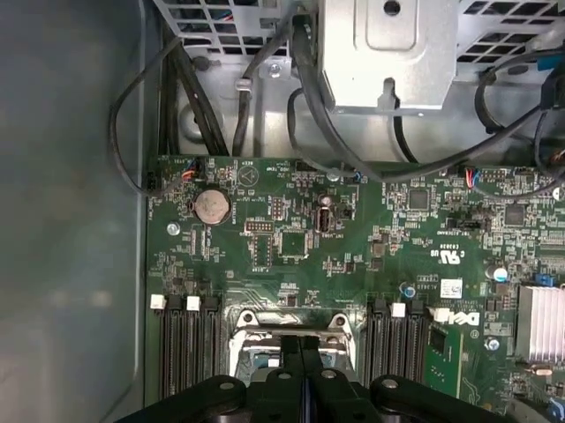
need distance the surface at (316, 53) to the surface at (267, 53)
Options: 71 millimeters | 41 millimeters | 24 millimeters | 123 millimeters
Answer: 71 millimeters
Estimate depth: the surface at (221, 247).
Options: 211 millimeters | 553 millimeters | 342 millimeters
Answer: 211 millimeters
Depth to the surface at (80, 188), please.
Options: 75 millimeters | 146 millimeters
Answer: 146 millimeters
